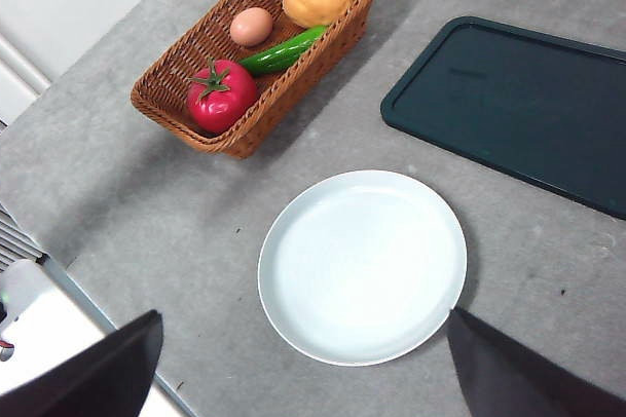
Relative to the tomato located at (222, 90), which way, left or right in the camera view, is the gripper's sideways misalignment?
Right
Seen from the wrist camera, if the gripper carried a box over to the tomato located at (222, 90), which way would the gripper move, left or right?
Left
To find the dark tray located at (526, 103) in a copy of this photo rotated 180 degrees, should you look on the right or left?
Left
